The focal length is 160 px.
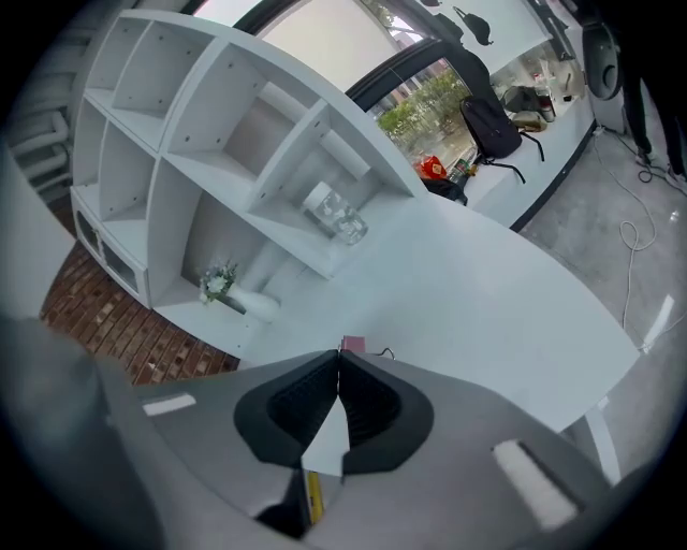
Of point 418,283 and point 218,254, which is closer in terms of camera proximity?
point 418,283

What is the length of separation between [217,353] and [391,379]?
1.03m

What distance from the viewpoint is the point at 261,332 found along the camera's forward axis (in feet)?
2.06

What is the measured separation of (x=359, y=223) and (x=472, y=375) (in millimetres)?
319

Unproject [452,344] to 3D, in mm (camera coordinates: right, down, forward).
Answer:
(99, 66, 123)

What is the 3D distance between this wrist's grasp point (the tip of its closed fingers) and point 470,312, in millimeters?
128

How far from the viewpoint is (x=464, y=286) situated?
142 mm

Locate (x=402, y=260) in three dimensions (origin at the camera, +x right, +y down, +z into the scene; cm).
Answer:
(9.0, -1.6, 23.6)

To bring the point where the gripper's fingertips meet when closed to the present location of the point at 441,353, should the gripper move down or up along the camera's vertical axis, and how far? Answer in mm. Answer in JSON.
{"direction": "down", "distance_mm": 23}

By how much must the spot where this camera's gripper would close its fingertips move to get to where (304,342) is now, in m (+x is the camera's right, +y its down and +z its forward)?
(-0.075, 0.099, 0.218)

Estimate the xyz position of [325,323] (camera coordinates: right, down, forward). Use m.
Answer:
(-0.032, 0.102, 0.303)

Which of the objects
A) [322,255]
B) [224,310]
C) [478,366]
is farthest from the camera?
[224,310]

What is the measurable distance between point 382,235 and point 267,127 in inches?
21.25

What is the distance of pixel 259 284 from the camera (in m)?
0.76

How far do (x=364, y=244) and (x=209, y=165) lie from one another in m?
0.42

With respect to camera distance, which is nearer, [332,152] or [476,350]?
[476,350]

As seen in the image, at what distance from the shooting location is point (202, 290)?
0.47 m

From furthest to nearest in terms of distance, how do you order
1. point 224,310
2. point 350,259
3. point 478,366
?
point 224,310 → point 350,259 → point 478,366

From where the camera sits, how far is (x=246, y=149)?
437mm

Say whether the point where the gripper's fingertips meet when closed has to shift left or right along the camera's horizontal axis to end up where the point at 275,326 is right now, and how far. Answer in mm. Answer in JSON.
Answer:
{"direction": "left", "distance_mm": 229}

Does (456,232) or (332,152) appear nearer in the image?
(456,232)

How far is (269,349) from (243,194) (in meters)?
0.44

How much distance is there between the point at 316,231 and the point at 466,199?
0.76 meters

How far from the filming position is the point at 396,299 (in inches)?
8.06

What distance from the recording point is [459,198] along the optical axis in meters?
0.69

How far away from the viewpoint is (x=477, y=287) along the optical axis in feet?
0.43

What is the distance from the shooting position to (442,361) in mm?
121
